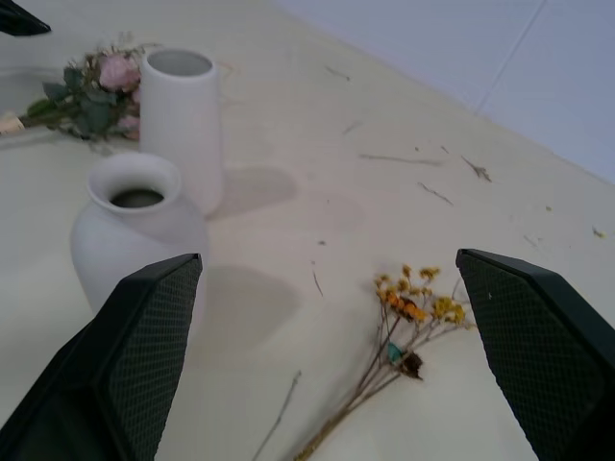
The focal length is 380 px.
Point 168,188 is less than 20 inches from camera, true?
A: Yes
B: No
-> A
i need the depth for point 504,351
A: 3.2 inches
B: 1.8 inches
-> A
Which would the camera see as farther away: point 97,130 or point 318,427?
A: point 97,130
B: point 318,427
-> A
